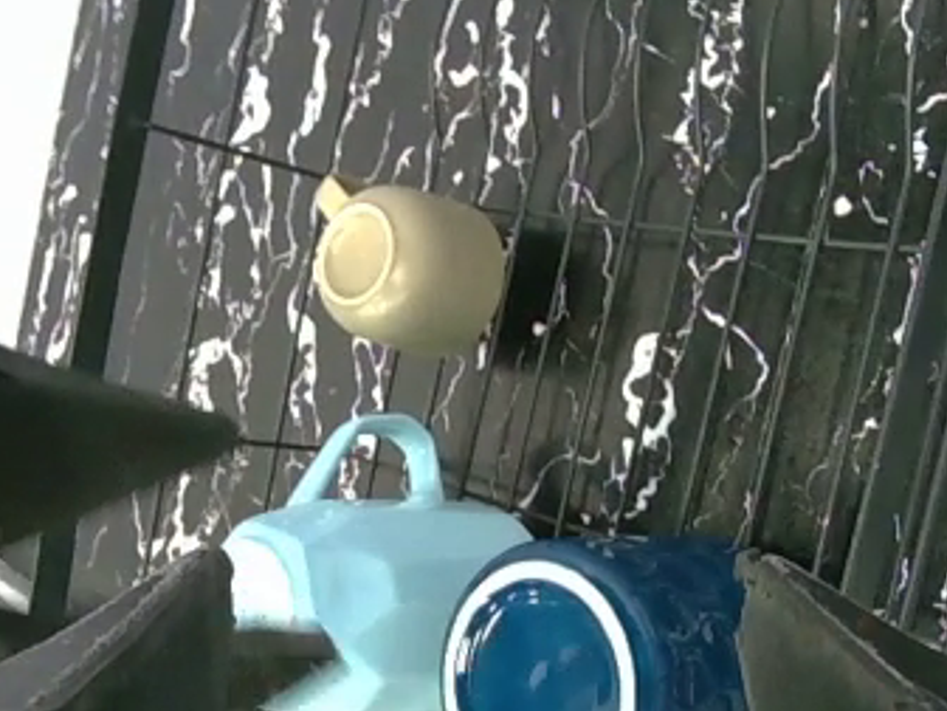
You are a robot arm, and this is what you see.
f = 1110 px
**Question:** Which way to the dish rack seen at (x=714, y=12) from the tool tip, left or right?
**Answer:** Right

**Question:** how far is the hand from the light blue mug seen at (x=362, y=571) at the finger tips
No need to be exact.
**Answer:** 21 cm

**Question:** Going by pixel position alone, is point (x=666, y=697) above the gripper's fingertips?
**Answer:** No

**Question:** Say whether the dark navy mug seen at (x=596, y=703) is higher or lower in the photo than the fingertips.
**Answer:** Lower

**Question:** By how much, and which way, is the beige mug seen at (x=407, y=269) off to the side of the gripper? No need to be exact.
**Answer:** 3 cm left

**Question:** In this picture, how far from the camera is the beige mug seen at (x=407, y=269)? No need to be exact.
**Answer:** 41 cm

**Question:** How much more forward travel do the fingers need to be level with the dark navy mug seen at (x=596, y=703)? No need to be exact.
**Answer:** 6 cm

